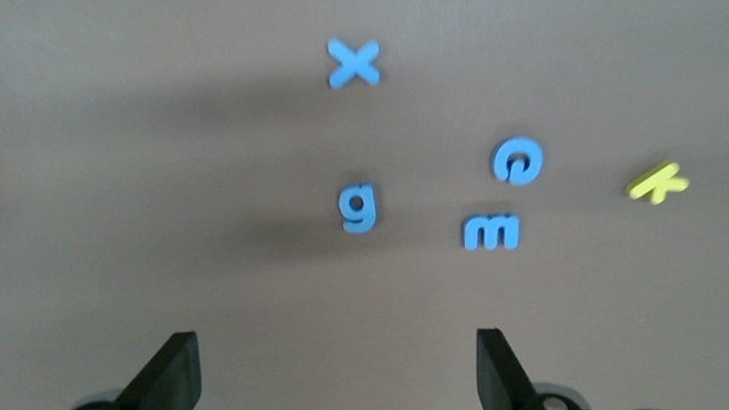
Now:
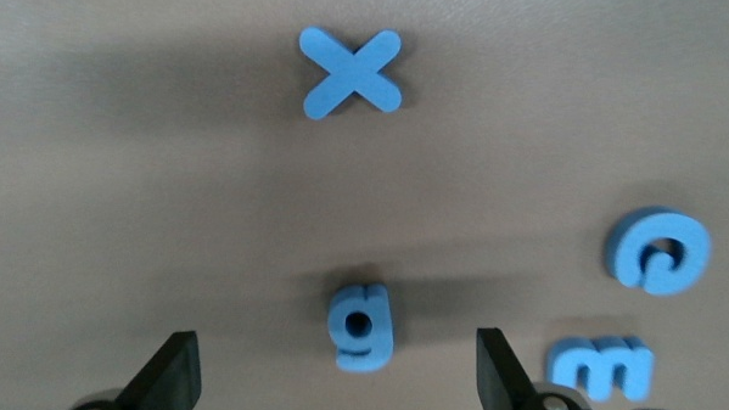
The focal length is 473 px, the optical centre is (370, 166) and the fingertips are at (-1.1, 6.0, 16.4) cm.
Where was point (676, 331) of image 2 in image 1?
[531, 208]
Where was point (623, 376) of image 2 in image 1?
[503, 233]
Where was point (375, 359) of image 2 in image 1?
[366, 224]
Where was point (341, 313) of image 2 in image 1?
[346, 197]
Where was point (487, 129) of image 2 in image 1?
[424, 95]
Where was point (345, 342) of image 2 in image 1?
[348, 214]
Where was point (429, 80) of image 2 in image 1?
[393, 68]
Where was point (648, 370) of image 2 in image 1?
[516, 229]
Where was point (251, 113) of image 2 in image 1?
[300, 86]
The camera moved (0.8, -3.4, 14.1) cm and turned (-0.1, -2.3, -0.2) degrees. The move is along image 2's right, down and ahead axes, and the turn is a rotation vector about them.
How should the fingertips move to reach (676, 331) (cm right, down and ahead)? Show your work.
Match in image 1: (531, 208)
Lens distortion: small
Corrected for the turn = (531, 208) rotated by (0.1, 2.3, 0.2) degrees = (552, 208)
Shift in x = 552 − 676 = -124 px
Pixels from centre = 552 − 370 = 182 px
Depth = (focal length × move right − pixels from centre × move ahead) ÷ shift = (473 × 0.8 − 182 × 14.1) ÷ (-124) = (378.4 − 2566.2) ÷ (-124) = -2187.8 ÷ (-124) = 17.6 cm
Right of the camera ≈ 11.5 cm
Down from the camera ≈ 6.3 cm
From the fingertips = (right, down, depth) − fingertips = (11.5, 6.3, 17.6) − (-1.1, 6.0, 16.4) = (12.6, 0.3, 1.2) cm
Would the fingertips close on that exact spot? no
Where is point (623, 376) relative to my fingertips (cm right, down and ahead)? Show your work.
Match in image 1: (503, 233)
Lens distortion: small
Corrected for the turn = (503, 233) rotated by (0.1, 2.3, 0.2) degrees = (523, 233)
Shift in y = 233 − 376 = -143 px
Pixels from centre = 233 − 166 = 67 px
Depth = (focal length × move down − pixels from centre × move ahead) ÷ shift = (473 × (-3.4) − 67 × 14.1) ÷ (-143) = (-1608.2 − 944.7) ÷ (-143) = -2552.9 ÷ (-143) = 17.9 cm
Right of the camera ≈ 9.7 cm
Down from the camera ≈ 8.1 cm
From the fingertips = (right, down, depth) − fingertips = (9.7, 8.1, 17.9) − (-1.1, 6.0, 16.4) = (10.8, 2.1, 1.5) cm
Would the fingertips close on that exact spot? no
